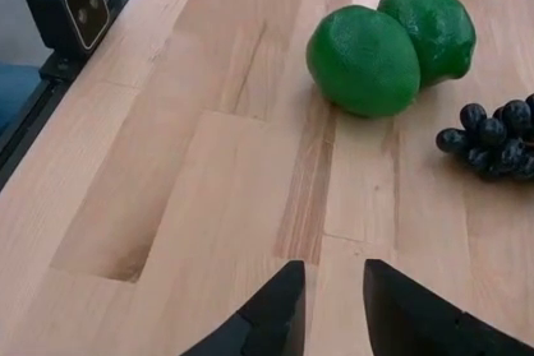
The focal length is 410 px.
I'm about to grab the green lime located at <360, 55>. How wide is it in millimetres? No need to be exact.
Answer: Approx. 64 mm.
